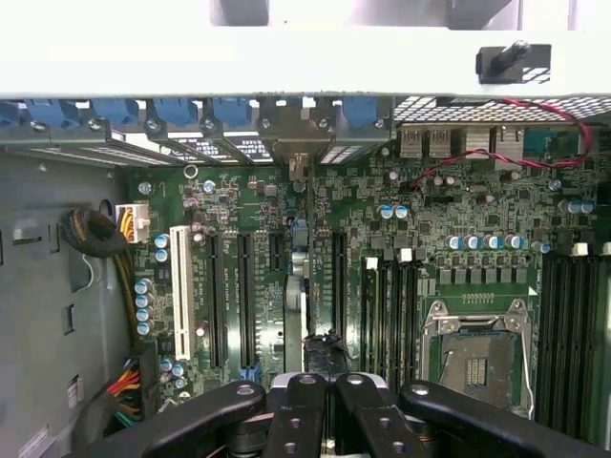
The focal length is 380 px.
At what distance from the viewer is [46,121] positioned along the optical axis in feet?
0.41

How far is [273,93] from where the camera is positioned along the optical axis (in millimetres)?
95

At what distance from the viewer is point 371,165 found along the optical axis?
24.4 cm

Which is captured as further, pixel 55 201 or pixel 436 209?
pixel 436 209

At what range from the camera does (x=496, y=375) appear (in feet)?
0.85

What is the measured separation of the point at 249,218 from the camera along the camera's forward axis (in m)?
0.25

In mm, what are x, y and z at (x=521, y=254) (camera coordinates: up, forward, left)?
(-14, 253, -147)

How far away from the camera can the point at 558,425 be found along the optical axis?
26.3cm

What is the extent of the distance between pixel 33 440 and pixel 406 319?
0.693 feet

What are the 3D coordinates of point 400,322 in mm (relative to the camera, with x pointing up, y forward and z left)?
(-60, 253, -65)

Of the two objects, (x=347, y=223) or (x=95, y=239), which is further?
(x=347, y=223)

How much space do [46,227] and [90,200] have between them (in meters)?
0.04

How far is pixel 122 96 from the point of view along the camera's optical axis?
94 millimetres

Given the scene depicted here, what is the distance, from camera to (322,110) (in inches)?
5.27

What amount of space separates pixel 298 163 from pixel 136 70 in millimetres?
102

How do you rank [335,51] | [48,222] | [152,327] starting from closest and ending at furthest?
[335,51]
[48,222]
[152,327]

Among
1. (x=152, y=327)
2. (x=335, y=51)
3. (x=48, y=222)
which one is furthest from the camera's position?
(x=152, y=327)

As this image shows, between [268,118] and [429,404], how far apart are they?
10.3 cm

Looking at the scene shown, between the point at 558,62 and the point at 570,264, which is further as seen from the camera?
the point at 570,264

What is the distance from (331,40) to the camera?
0.09m

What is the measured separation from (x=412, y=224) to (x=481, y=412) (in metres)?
0.17

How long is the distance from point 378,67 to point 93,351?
0.21 meters

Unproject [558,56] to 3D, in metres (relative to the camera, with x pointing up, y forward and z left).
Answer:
(0.046, 0.096, -0.065)
